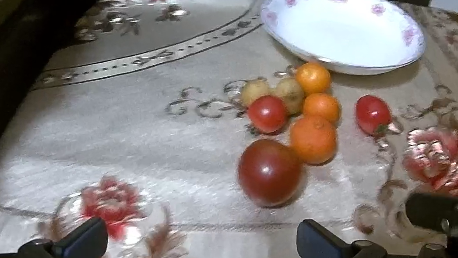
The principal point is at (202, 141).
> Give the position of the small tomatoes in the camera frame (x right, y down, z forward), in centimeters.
(13.6, -2.5, 23.3)
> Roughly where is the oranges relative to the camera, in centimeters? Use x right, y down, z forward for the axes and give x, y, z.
(7.7, -0.5, 21.8)
